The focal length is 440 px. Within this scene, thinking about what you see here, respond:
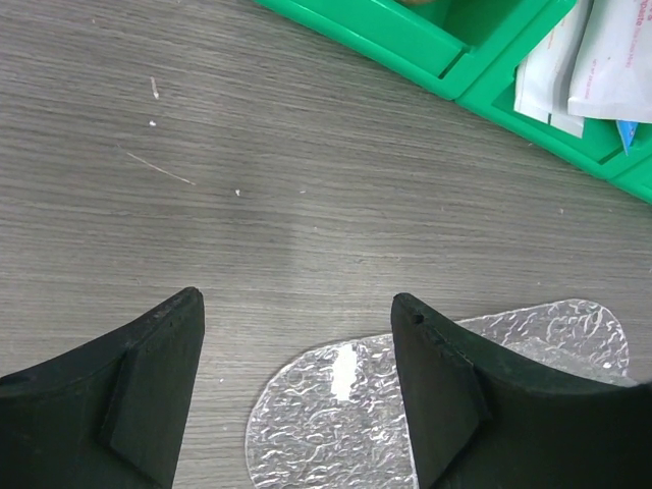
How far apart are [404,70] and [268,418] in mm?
210

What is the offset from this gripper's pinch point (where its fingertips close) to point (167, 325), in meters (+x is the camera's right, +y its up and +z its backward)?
(-0.029, -0.001, 0.042)

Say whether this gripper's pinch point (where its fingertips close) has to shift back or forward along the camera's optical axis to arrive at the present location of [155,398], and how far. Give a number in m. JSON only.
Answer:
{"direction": "back", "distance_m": 0.051}

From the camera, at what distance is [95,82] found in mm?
210

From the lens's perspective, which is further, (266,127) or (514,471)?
(266,127)

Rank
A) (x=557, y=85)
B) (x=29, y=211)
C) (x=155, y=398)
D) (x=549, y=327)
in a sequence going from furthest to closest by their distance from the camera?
(x=549, y=327)
(x=557, y=85)
(x=29, y=211)
(x=155, y=398)

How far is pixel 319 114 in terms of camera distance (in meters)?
0.25

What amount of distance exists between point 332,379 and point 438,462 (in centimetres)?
17.7

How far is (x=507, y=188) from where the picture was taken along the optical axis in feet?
0.97

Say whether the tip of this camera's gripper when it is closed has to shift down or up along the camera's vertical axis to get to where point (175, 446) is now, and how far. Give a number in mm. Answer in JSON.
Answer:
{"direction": "down", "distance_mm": 35}

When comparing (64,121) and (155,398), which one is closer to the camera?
(155,398)

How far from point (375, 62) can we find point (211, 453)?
0.25 meters

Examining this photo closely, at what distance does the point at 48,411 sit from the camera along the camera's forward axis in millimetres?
57

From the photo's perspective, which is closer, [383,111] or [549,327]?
[383,111]

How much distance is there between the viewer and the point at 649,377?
0.36 meters

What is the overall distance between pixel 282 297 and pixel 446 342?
0.17 metres

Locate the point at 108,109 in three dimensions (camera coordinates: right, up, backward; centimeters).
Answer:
(-10.8, 6.7, -21.3)

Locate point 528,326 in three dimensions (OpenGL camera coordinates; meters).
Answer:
(0.142, -0.058, -0.316)

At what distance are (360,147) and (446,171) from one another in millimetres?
61

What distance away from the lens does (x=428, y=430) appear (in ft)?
0.35

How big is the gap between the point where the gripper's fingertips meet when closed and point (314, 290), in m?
0.11

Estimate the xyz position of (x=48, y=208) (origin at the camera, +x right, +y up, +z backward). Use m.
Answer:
(-0.137, 0.018, -0.210)

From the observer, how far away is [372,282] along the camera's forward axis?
273 mm

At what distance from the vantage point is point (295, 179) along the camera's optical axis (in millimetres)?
249

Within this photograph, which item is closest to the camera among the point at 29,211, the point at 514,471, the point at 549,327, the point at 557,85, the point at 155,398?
the point at 514,471

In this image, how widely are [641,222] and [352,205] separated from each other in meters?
0.23

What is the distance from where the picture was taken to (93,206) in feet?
0.71
